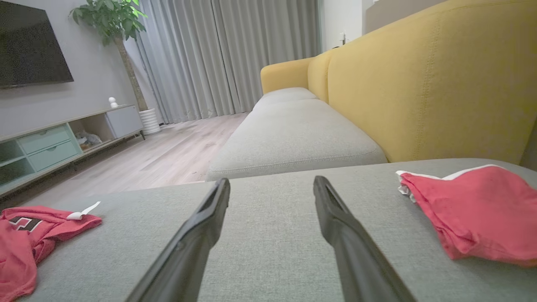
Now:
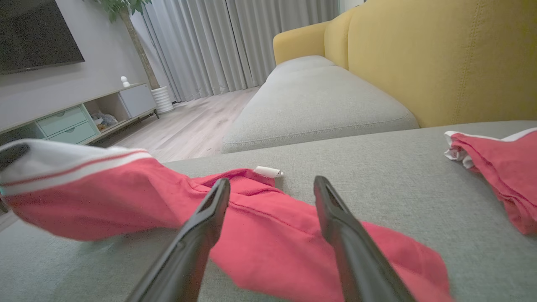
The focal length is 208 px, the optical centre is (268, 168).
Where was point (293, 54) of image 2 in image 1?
[279, 85]
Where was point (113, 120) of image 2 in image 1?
[97, 140]
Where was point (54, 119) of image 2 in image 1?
[36, 137]
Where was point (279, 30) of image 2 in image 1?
[266, 61]
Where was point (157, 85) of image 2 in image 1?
[146, 107]
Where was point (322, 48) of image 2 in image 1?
[305, 81]
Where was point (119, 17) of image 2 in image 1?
[112, 41]
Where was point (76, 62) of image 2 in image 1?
[64, 82]
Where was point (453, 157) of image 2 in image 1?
[404, 192]
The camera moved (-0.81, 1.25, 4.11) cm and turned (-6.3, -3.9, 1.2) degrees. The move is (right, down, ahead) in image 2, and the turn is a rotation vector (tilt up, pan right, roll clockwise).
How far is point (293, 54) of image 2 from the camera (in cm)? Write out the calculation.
Match in image 1: (279, 85)
Lens distortion: small
Corrected for the turn = (279, 85) rotated by (6.3, 3.9, -1.2) degrees = (292, 56)
Disparity in y = 56 - 54 = 2 px, too small to triangulate
Depth by eye: about 250.3 cm
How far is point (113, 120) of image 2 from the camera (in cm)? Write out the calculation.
Match in image 1: (97, 140)
Lens distortion: small
Corrected for the turn = (97, 140) rotated by (6.3, 3.9, -1.2) degrees = (116, 122)
Disparity in x = 116 - 113 = 3 px, too small to triangulate
Depth by eye: about 237.2 cm
